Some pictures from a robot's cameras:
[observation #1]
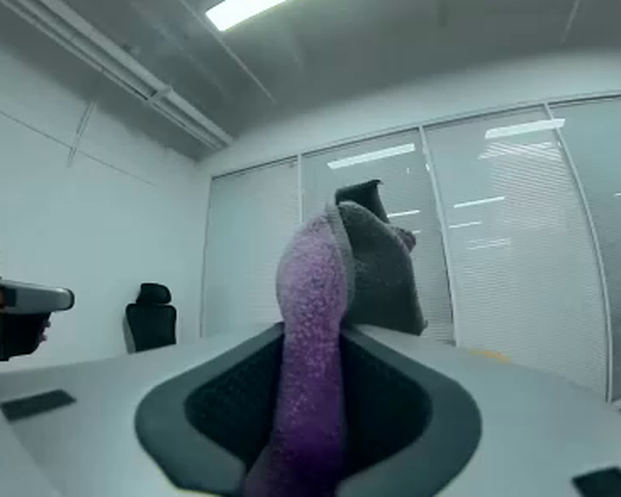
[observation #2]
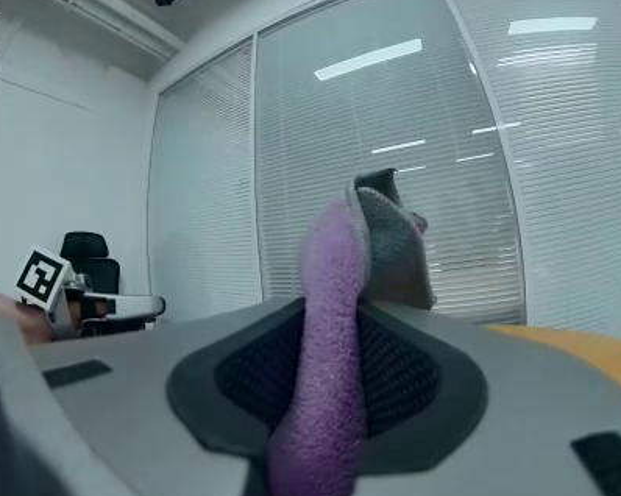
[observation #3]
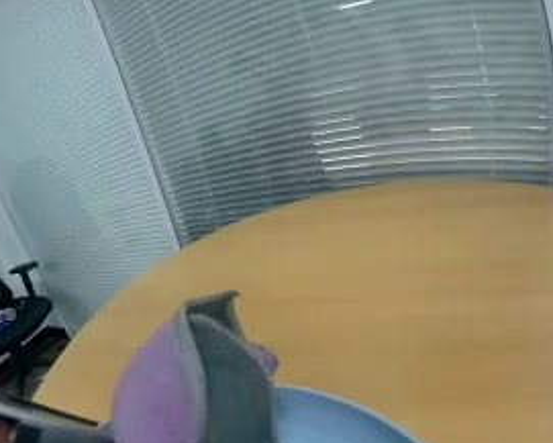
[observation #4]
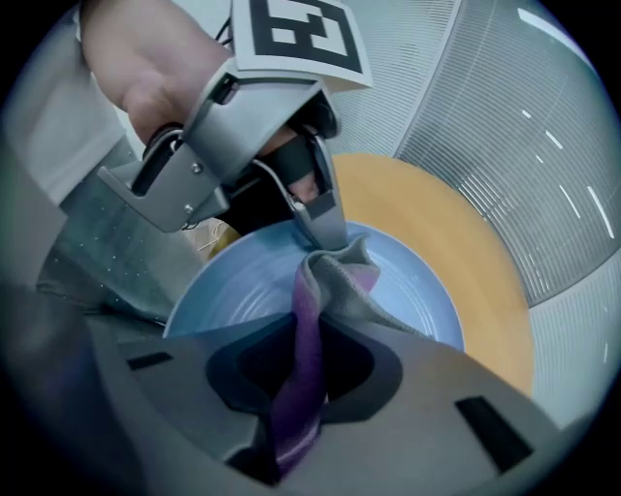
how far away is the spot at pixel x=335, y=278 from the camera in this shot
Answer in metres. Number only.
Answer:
0.11
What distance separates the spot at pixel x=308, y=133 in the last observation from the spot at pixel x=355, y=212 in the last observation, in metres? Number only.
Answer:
0.16
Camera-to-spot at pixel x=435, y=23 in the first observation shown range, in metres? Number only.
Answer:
1.76
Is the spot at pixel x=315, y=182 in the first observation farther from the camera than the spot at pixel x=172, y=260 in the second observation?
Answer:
Yes
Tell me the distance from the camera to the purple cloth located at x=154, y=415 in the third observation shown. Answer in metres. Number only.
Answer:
0.08
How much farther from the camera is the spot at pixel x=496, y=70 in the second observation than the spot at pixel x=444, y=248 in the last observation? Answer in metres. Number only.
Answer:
0.35
